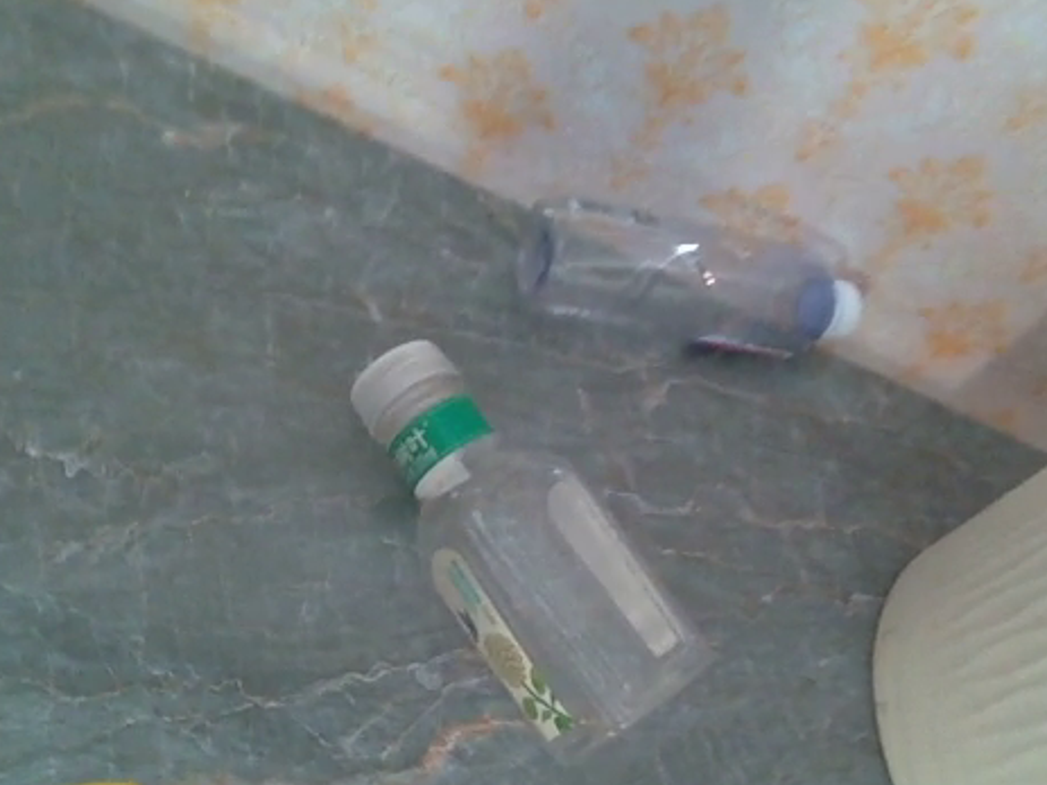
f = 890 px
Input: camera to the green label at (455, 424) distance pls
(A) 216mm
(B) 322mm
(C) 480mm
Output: (B)
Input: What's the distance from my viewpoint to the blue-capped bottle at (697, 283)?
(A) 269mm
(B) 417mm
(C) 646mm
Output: (B)
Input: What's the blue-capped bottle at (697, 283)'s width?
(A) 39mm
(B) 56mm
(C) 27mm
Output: (B)
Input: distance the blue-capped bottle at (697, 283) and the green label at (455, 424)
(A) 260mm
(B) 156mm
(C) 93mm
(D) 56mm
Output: (B)
